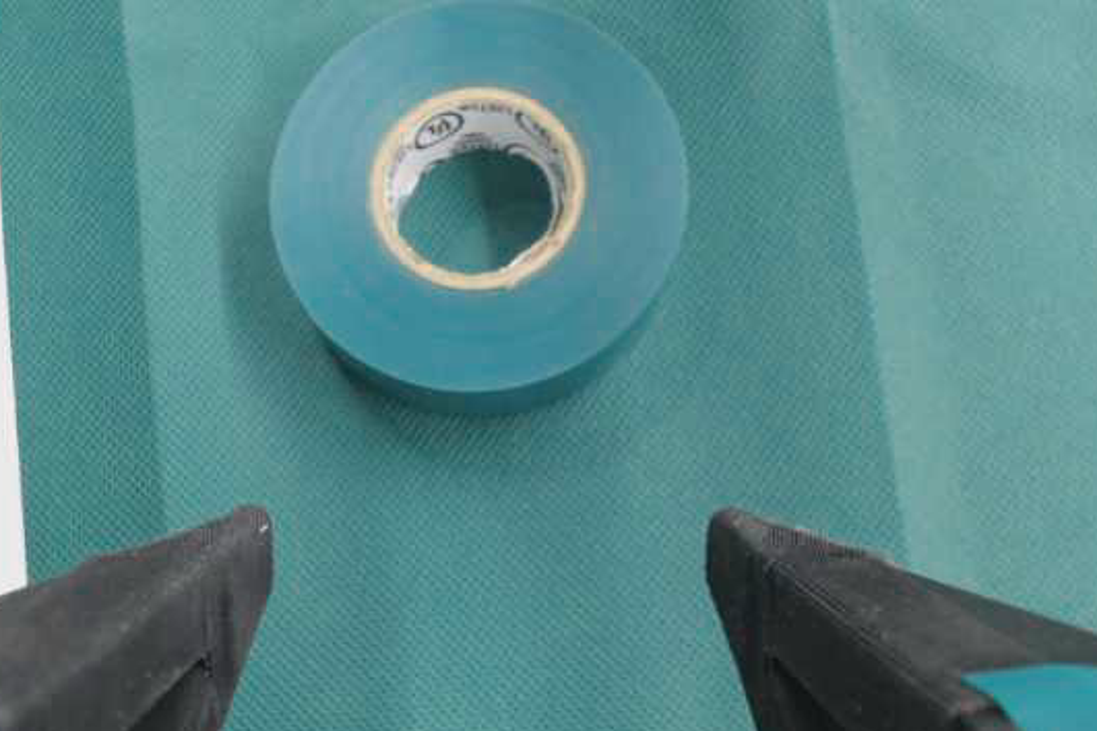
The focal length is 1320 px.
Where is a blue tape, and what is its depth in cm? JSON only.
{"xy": [449, 350], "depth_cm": 22.1}
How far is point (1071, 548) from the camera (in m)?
0.225
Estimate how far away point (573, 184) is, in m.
0.226
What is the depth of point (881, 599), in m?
0.122
